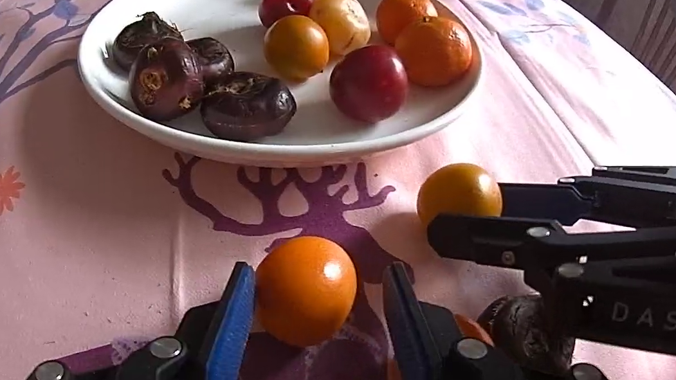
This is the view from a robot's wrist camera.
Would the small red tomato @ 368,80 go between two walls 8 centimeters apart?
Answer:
Yes.
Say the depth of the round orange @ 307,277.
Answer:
12.2 centimeters.
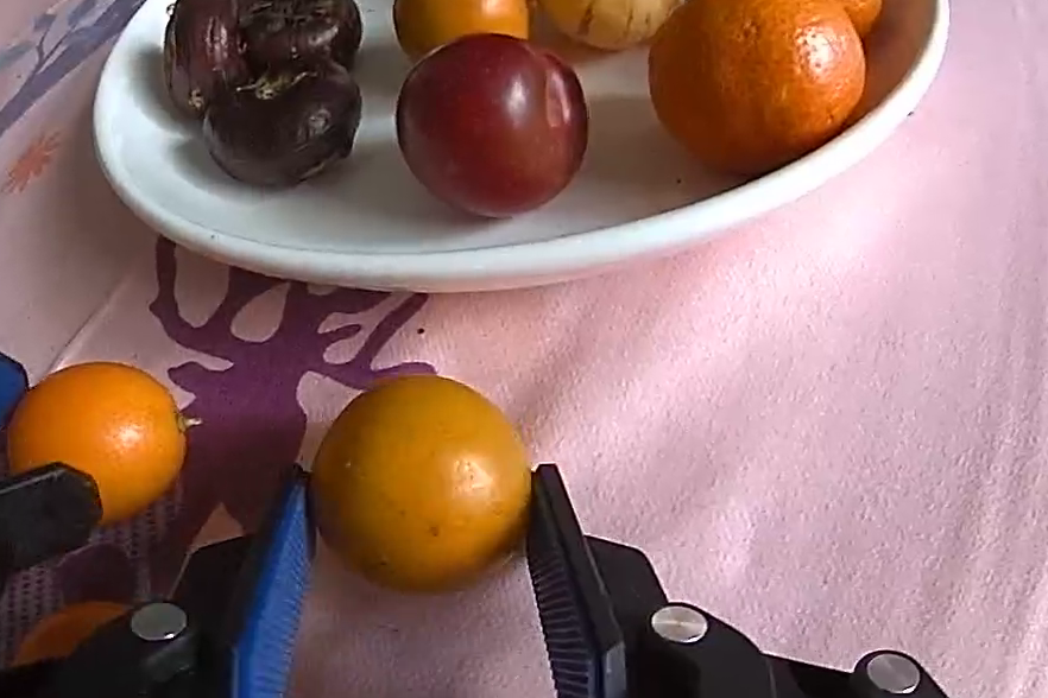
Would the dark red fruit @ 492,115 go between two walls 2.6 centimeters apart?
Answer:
No.
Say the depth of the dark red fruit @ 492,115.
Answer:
13.9 centimeters.
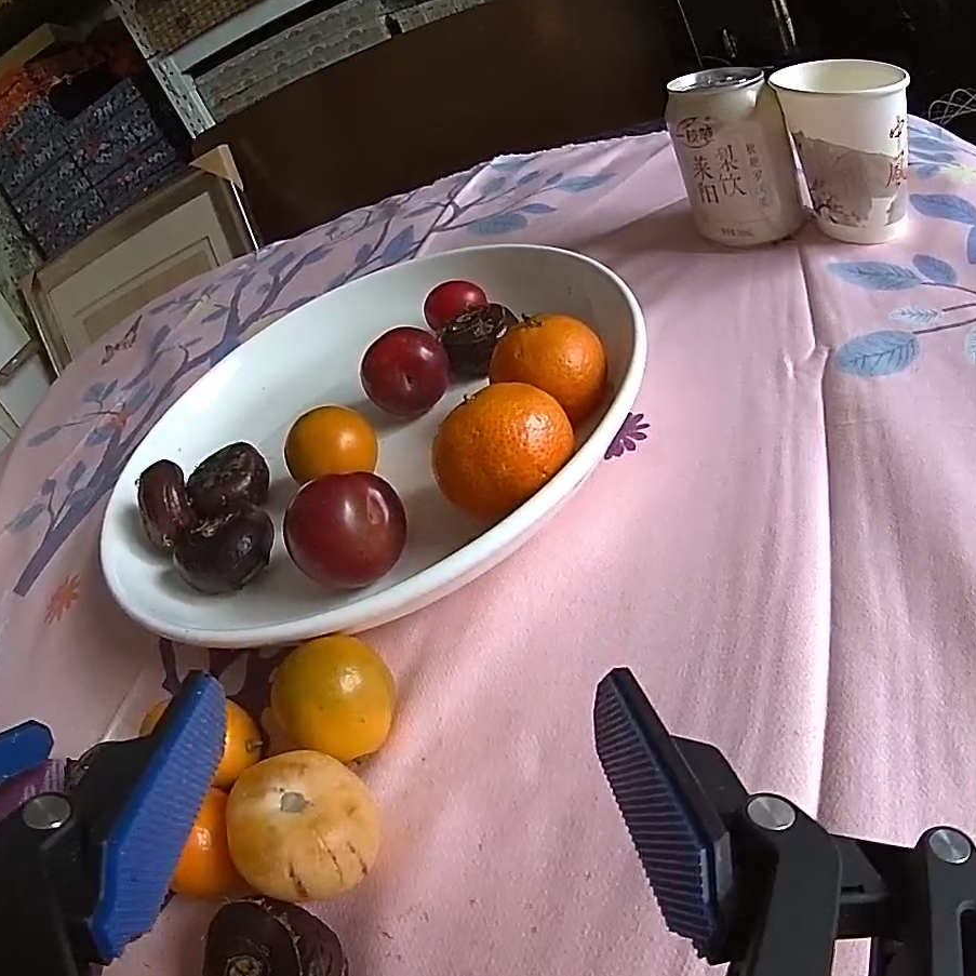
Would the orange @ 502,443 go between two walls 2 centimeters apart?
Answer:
No.
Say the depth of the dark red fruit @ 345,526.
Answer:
21.1 centimeters.
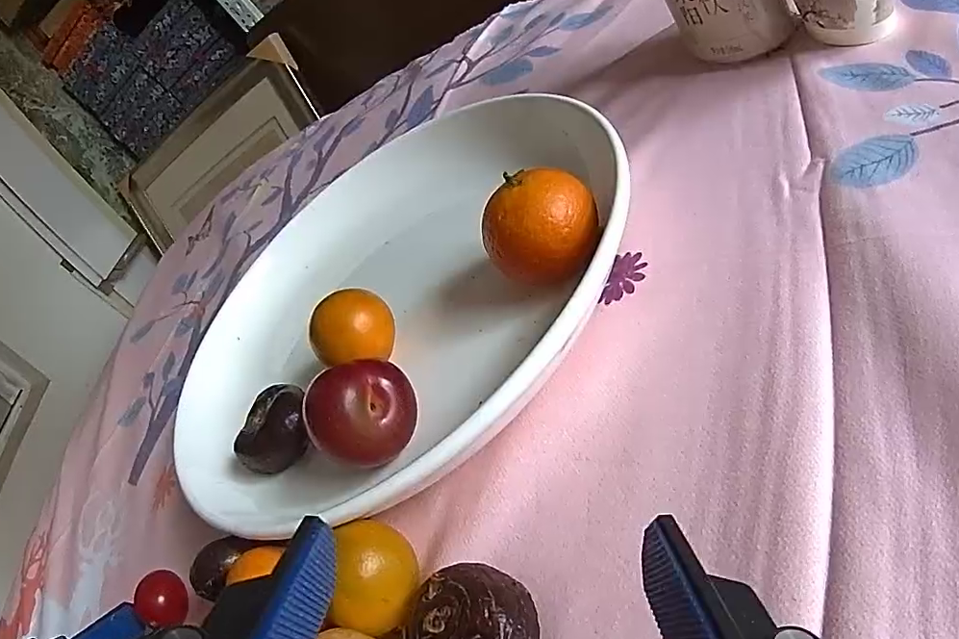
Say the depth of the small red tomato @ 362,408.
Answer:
19.7 centimeters.
